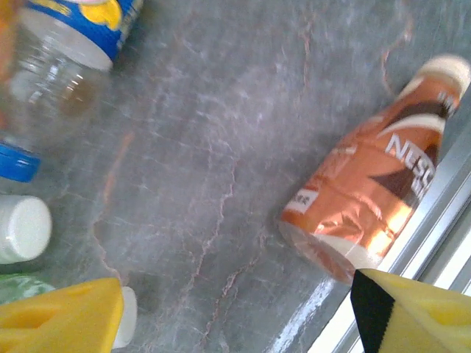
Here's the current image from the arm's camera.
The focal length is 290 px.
Q: If a robot used the white cap at x=22, y=228's position as its estimate of where the cream cap at x=448, y=68 is, which way would that estimate be off in the image, right or left?
A: Left.
Q: If the cream cap at x=448, y=68 were nudged slightly to the left from the camera's view, would the cream cap at x=448, y=68 and the white cap at x=22, y=228 end up further apart or closer together?
A: Closer together.
